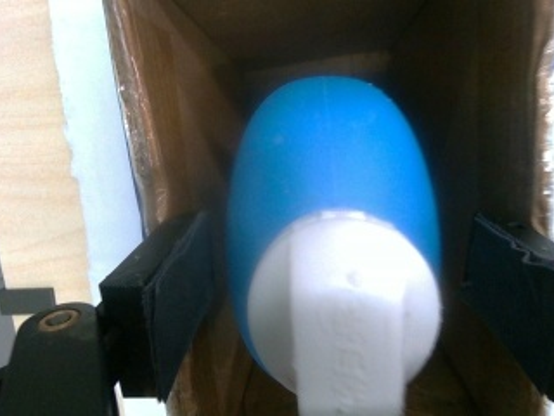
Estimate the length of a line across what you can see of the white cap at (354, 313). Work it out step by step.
True size ≈ 2.9 cm
Opposite edges: (248, 313), (438, 313)
Size in pixels = 438 - 248 = 190 px
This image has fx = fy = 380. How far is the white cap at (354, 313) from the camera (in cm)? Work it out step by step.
Distance from the camera = focal length * true size / size in pixels = 380 * 2.9 / 190 = 5.8 cm
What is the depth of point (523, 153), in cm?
9.1
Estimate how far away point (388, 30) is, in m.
0.190
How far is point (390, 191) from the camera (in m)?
0.073
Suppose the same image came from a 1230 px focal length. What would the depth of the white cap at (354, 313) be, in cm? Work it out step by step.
Distance from the camera = focal length * true size / size in pixels = 1230 * 2.9 / 190 = 18.8 cm
